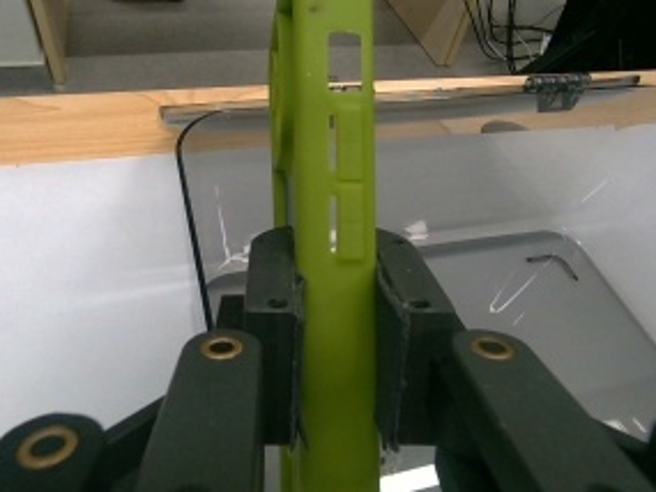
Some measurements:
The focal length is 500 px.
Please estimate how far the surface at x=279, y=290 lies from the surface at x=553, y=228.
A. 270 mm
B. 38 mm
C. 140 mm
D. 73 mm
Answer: A
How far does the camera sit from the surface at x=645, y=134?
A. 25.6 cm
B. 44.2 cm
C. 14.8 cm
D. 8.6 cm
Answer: A
